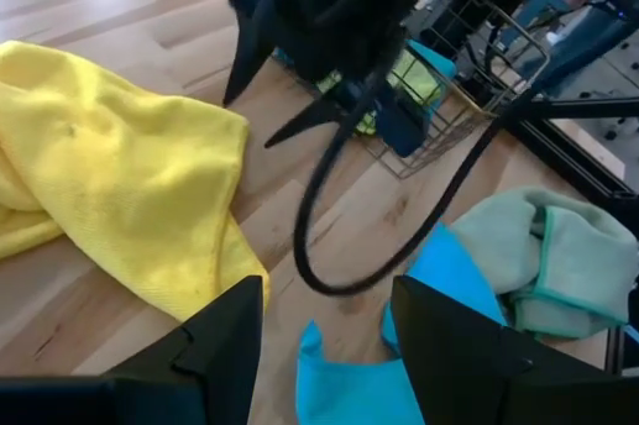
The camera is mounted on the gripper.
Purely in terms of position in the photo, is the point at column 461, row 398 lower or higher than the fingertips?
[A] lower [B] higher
A
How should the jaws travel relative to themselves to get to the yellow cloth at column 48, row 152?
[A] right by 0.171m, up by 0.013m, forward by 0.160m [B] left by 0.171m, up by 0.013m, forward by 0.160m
B
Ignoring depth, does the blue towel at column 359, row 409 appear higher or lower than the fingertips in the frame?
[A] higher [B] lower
B
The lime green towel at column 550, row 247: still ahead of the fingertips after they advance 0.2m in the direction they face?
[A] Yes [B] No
A
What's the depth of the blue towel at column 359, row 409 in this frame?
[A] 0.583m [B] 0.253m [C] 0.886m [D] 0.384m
B
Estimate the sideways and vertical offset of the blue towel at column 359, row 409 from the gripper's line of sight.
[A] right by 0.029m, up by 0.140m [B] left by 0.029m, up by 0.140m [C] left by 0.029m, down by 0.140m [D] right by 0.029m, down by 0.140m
D
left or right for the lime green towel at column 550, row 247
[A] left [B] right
B
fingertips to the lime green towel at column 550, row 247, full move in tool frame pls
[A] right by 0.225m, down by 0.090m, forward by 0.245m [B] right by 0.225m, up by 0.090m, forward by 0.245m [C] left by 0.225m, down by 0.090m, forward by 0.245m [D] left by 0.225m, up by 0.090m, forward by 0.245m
A
